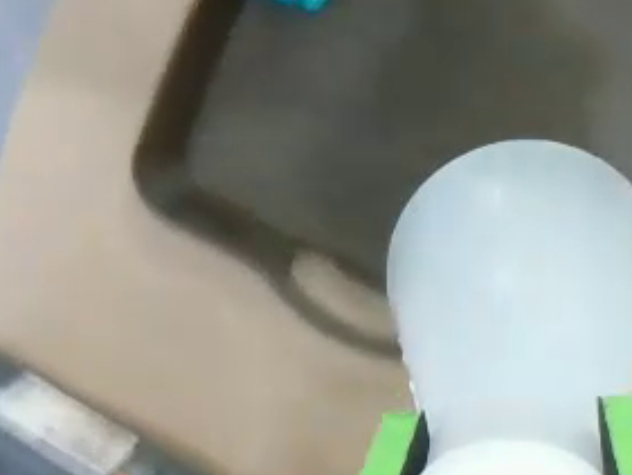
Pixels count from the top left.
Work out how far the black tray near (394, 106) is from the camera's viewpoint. 16.8in
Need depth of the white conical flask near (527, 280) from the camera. 7.1in
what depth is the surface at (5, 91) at 58.4in
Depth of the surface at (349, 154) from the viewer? 17.2in
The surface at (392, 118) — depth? 16.9in
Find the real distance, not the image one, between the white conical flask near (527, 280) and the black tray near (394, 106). 10.2in
